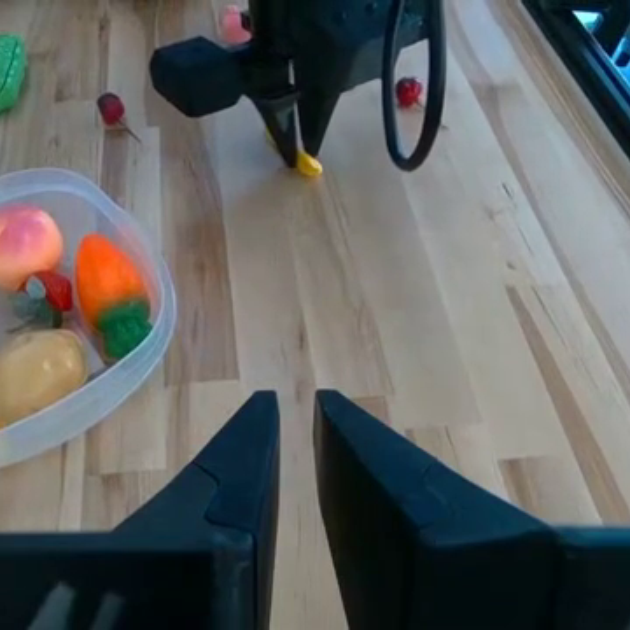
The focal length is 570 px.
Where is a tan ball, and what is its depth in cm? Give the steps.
Pixel: (34, 366)
Endpoints: (10, 340), (44, 409)
Size in the image = √((44 - 10)² + (409 - 340)²) = 77 px
Physical size ≈ 4.1 cm
Depth = focal length × physical size / size in the image = 570 × 4.1 / 77 = 30.4 cm
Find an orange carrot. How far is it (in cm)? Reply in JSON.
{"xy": [107, 279], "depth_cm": 32.1}
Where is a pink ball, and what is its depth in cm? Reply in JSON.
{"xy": [16, 244], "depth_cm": 32.1}
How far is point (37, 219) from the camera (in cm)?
33.2
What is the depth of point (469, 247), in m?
0.390
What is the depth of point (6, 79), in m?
0.459
